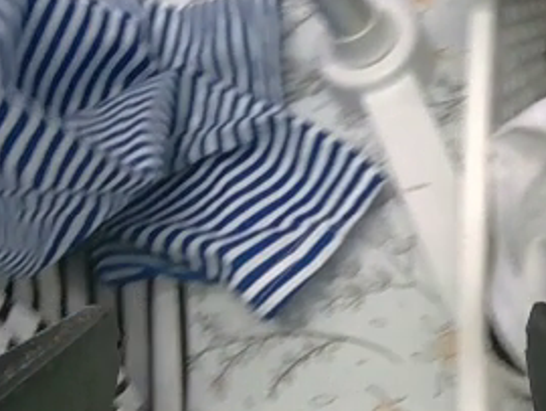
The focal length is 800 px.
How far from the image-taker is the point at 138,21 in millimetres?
452

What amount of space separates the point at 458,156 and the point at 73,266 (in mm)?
207

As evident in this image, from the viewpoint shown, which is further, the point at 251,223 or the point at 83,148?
the point at 251,223

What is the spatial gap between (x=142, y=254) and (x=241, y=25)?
15.1 centimetres

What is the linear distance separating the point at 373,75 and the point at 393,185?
0.181ft

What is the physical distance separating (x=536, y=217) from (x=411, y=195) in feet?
0.41

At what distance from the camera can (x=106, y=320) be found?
14.1 centimetres

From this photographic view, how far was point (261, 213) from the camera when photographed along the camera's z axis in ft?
1.26

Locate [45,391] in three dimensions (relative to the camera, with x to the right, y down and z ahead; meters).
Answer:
(-0.032, 0.026, 0.113)

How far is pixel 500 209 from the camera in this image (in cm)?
26.4

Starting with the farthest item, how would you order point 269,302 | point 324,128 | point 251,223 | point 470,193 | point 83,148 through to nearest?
point 324,128, point 251,223, point 269,302, point 83,148, point 470,193

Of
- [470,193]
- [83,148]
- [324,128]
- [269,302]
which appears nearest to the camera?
[470,193]

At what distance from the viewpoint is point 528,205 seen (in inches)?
10.01

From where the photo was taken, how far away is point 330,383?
0.36 meters

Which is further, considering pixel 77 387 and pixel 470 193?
pixel 470 193

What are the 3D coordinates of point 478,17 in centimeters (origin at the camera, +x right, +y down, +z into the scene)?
(8.0, -7.3, 30.5)

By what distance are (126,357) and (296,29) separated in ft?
0.68

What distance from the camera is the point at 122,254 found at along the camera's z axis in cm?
39.7

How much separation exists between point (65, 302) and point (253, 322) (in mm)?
104

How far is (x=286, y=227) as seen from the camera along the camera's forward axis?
0.38 m

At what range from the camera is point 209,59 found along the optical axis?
0.46 meters

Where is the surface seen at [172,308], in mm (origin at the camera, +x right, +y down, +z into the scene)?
(-50, 53, 408)

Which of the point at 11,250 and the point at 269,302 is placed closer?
the point at 11,250
